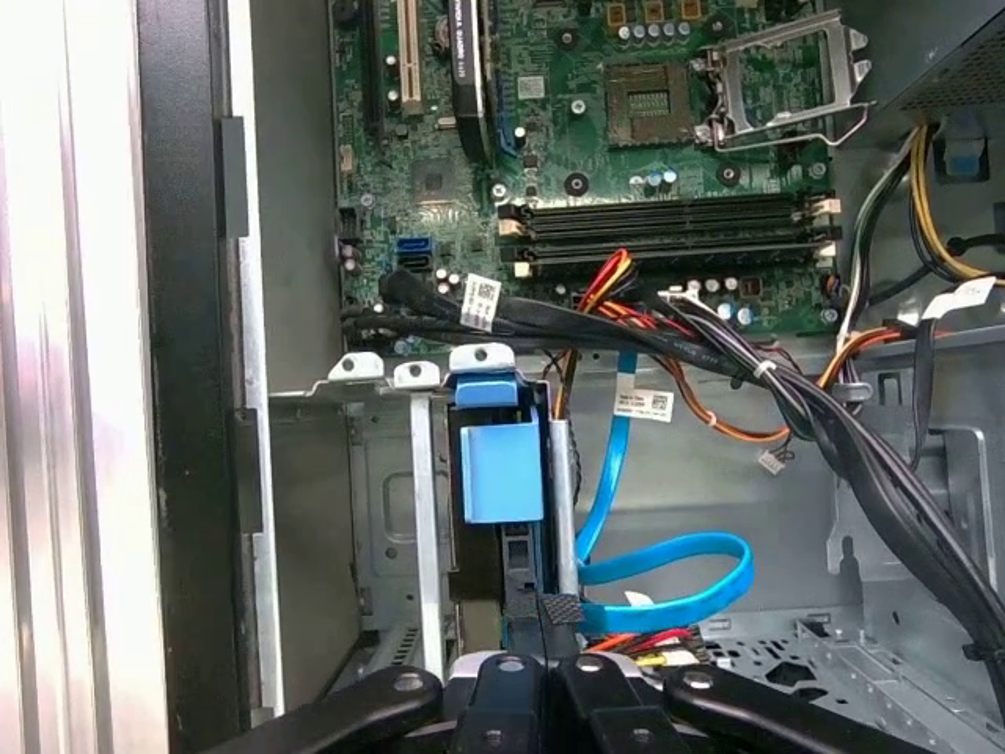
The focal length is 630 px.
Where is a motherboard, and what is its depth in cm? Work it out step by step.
Position in the image: (522, 140)
Edge pixels: (336, 167), (829, 167)
Size in the image = 829 - 336 = 493 px
Actual size ~ 24.4 cm
Distance = focal length * actual size / size in the image = 630 * 24.4 / 493 = 31.2 cm
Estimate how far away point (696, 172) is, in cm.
30.8
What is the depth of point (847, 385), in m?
0.28
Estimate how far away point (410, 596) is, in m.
0.32
